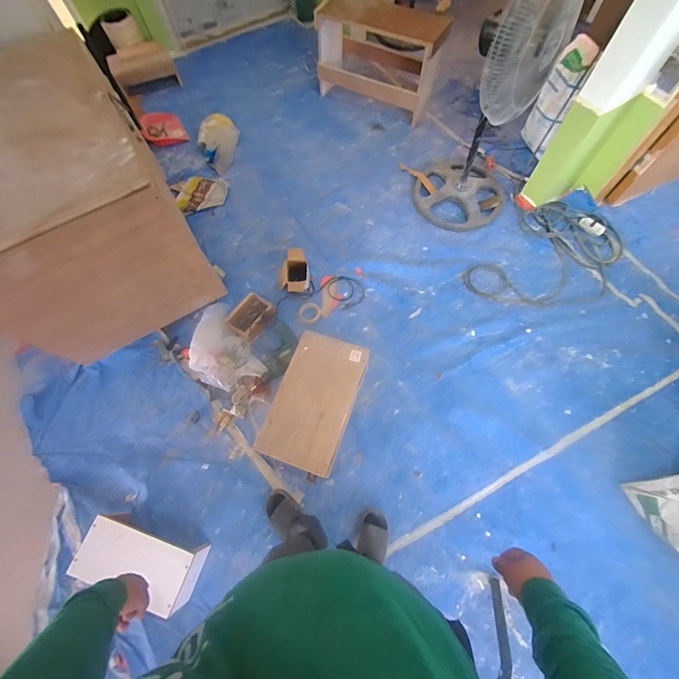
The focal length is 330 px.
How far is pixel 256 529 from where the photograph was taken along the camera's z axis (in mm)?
1259

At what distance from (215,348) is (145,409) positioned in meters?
0.403

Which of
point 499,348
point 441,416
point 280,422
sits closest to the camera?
point 280,422

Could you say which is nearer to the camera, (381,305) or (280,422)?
(280,422)

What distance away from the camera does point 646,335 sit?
1.503 m

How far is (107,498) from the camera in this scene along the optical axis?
1.311 meters

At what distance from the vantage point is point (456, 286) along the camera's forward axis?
1649 millimetres

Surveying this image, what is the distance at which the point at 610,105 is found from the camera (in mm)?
1342

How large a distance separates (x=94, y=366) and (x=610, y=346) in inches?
93.60

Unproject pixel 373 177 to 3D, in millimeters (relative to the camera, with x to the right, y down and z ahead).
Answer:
(195, -936, 1917)

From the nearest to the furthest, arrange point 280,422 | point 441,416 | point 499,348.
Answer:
point 280,422, point 441,416, point 499,348

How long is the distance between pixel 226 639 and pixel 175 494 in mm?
1256

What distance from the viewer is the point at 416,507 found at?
1262 millimetres

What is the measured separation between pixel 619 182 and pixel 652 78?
472mm

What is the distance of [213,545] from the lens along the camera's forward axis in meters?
1.284

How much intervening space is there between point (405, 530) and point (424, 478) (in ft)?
0.645

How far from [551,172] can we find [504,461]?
142.0 centimetres

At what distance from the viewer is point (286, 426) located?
3.940ft

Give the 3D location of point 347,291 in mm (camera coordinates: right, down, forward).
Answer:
(39, -240, 1649)

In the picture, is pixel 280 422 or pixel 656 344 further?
pixel 656 344

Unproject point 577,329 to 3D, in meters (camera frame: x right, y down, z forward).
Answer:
(1.101, -0.044, 1.534)

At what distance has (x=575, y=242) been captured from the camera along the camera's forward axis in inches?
67.18
